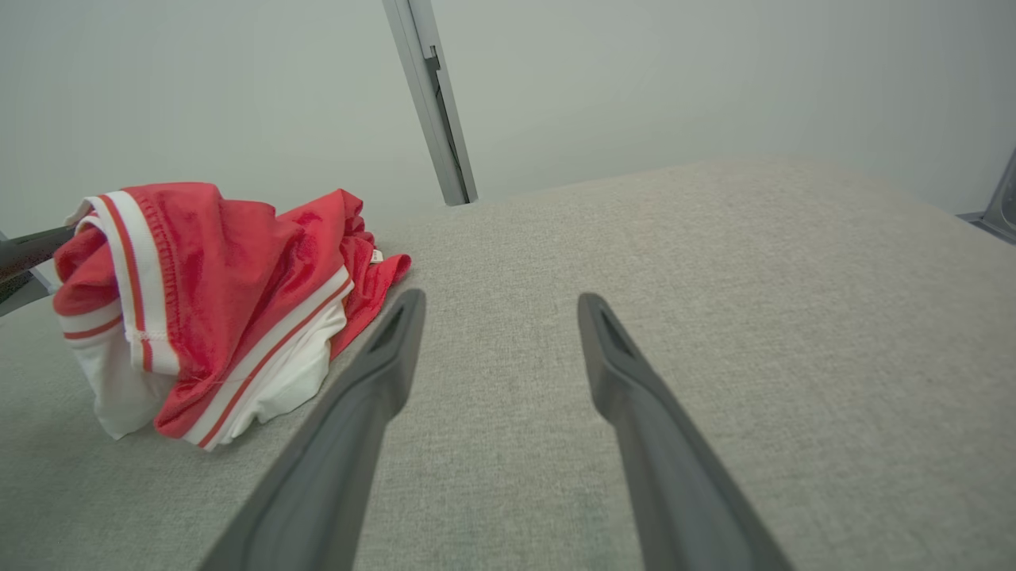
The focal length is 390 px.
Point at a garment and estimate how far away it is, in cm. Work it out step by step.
Location: (214, 301)
Edge pixels: (222, 444), (235, 200)
Size in pixels = √((235 - 222)² + (444 - 200)²) = 244 px
Actual size ≈ 12.7 cm
Distance = focal length × actual size / size in pixels = 390 × 12.7 / 244 = 20.3 cm
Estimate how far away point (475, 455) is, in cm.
17.5
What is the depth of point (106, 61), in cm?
59.1
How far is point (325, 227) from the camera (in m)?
0.262
